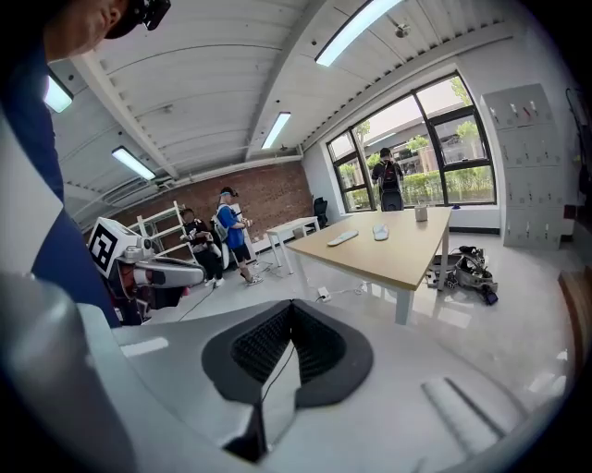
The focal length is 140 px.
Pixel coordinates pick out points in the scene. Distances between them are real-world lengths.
How far is the point at (277, 125) located from the point at (241, 133)? Use a full sentence.
=> The Euclidean distance from the point at (277, 125) to the point at (241, 133) measures 88 cm.
Depth comparison between the point at (289, 103) and the point at (241, 133): which is farther? Use a full sentence.
=> Of the point at (289, 103) and the point at (241, 133), the one sitting further away is the point at (241, 133).
does the point at (277, 125) exceed 280 cm in distance from the camera
Yes or no?
=> No
180 cm — is the point at (258, 173) closer than that to the camera? Yes or no?
=> No
Please report the distance between the lens and the point at (364, 164). Use a full sentence.
=> The image puts the point at (364, 164) at a depth of 285 cm.
Taking depth into account, what's the distance between the point at (258, 173) and the point at (364, 164)? Use a full sentence.
=> The segment joining the point at (258, 173) and the point at (364, 164) has a length of 283 cm.
How far is the point at (289, 103) away from the point at (295, 188)? Use a full sentence.
=> The 3D distance between the point at (289, 103) and the point at (295, 188) comes to 259 cm.
Is the point at (295, 188) more remote from the camera than the point at (333, 127)? Yes or no?
=> Yes
